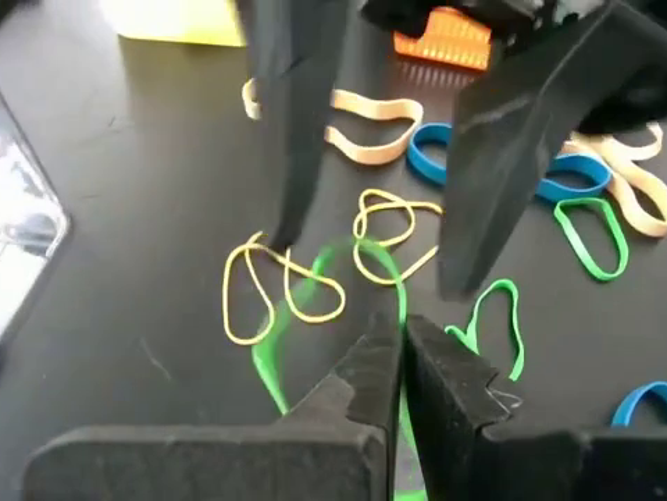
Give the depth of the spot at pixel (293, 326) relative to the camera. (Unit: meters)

Around 0.278 m

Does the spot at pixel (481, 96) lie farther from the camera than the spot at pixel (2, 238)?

No

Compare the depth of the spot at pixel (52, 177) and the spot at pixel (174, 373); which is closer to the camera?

The spot at pixel (174, 373)

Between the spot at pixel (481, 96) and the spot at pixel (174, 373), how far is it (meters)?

Around 0.220 m

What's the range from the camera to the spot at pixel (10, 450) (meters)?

Around 0.239 m

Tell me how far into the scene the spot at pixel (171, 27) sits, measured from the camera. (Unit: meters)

Around 0.407 m

